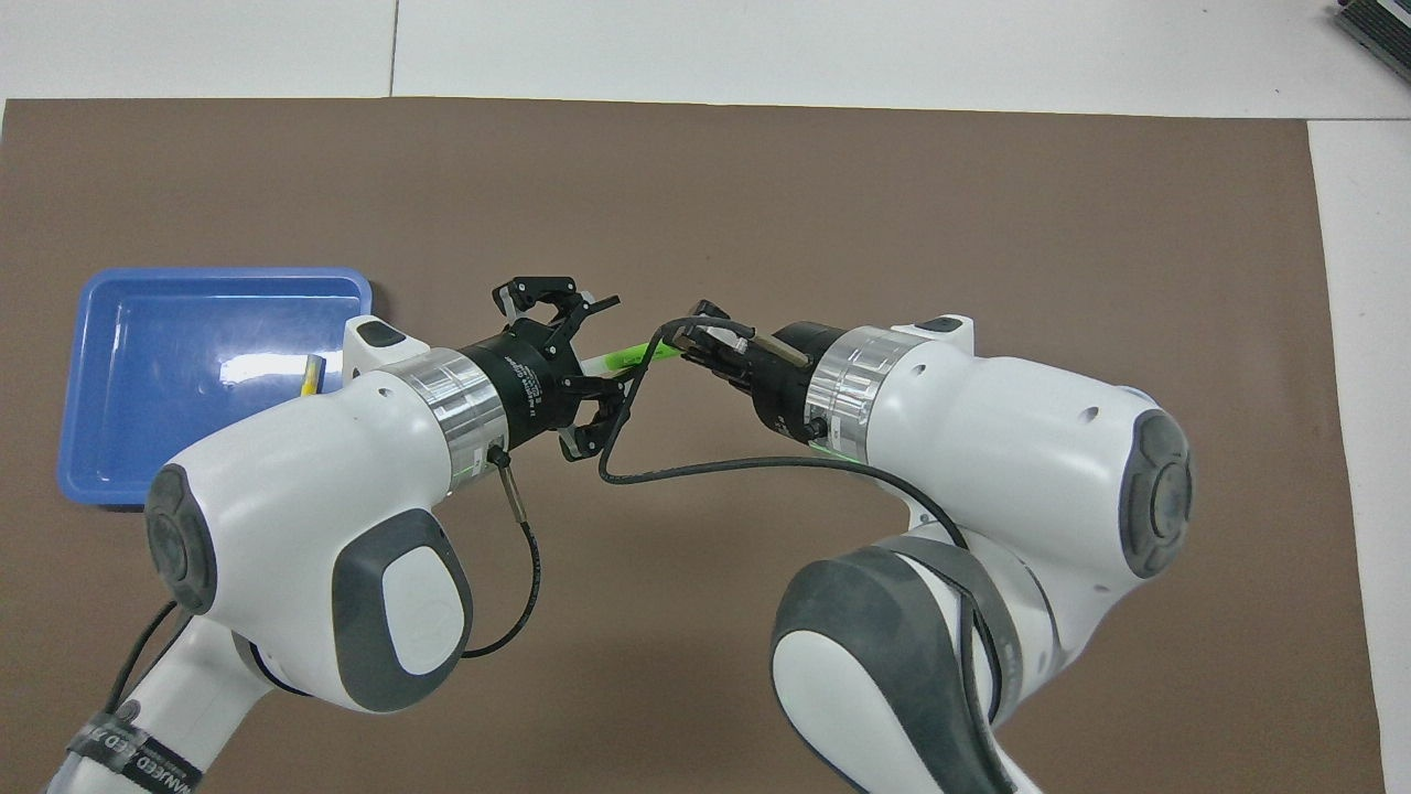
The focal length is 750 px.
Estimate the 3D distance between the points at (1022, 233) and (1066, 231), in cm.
5.5
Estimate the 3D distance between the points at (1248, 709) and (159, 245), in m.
1.360
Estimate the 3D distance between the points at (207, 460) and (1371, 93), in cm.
127.9
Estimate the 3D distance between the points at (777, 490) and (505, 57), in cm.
62.6
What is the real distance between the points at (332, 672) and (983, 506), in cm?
33.4
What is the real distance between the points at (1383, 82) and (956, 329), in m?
0.917
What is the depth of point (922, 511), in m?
0.408
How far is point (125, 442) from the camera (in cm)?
86.1
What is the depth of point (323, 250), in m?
0.896
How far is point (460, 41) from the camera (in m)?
0.939
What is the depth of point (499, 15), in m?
0.949
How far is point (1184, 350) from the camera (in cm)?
89.4
